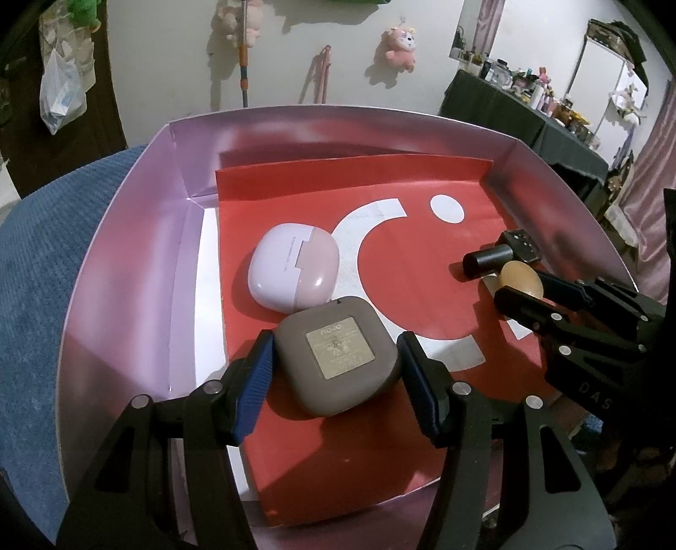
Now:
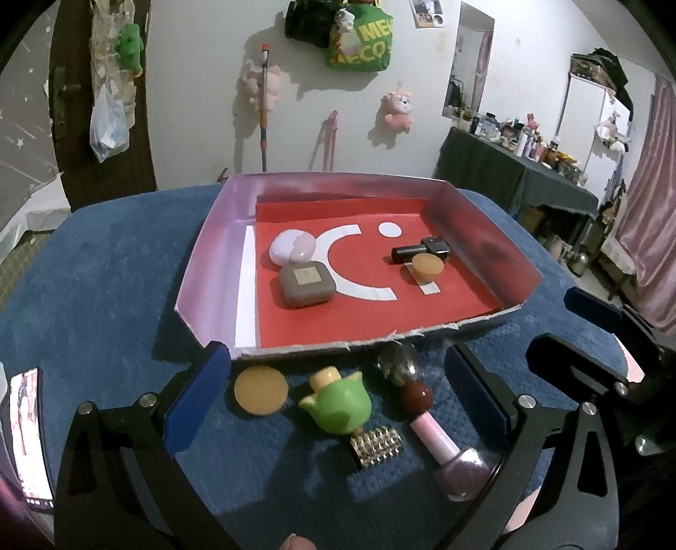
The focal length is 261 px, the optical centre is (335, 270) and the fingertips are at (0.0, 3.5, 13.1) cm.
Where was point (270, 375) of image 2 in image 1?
out of view
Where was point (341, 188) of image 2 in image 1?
[359, 136]
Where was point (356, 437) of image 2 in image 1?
out of view
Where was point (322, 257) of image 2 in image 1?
[351, 278]
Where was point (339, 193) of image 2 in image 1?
[359, 144]
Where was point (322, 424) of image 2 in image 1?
out of view
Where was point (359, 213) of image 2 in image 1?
[396, 179]
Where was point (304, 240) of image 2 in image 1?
[317, 248]
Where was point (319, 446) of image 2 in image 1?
out of view
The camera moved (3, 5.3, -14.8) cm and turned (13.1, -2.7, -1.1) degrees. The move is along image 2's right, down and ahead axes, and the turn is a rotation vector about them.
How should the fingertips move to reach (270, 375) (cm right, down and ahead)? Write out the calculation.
In image 1: out of view, so can't triangulate
Depth ≈ 17.0 cm
Right of the camera ≈ -4.6 cm
Down from the camera ≈ 7.4 cm
Offset = (right, down, depth) − fingertips = (-4.6, 7.4, 17.0) − (0.0, 3.5, 13.1) = (-4.6, 3.9, 3.9) cm
Between the fingers? no
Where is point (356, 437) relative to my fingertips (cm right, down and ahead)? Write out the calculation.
In image 1: out of view, so can't triangulate
Depth ≈ 14.1 cm
Right of the camera ≈ 1.3 cm
Down from the camera ≈ 10.6 cm
Offset = (right, down, depth) − fingertips = (1.3, 10.6, 14.1) − (0.0, 3.5, 13.1) = (1.3, 7.1, 1.0) cm
Between the fingers? no
